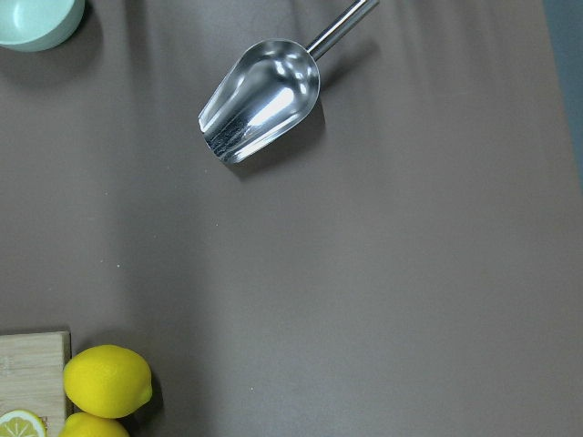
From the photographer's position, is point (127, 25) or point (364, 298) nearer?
point (364, 298)

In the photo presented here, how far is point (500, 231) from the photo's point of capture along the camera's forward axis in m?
0.462

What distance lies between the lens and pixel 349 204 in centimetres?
46.9

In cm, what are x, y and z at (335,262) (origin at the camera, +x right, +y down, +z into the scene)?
(4.7, 5.0, 46.2)

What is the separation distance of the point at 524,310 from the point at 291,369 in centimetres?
25.9

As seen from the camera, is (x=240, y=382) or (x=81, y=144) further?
(x=81, y=144)

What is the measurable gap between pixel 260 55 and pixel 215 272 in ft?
0.785

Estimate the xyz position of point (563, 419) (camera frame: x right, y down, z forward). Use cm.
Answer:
(28.5, 21.3, 44.1)

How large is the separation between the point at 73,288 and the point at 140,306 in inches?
3.09

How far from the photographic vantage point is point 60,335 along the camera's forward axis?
445mm

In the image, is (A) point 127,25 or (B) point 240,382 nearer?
(B) point 240,382

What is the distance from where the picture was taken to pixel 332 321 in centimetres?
45.6

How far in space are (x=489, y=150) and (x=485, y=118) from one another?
0.037 m

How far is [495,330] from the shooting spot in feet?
1.481

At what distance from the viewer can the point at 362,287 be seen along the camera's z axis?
0.459 m

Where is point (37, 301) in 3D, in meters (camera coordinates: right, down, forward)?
(-0.281, 0.094, 0.464)

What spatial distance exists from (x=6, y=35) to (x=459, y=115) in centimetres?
52.5

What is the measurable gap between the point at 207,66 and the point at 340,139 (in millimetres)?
176

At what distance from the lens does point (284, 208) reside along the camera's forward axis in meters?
0.470

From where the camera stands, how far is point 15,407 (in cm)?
44.0

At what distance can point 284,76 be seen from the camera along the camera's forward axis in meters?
0.460
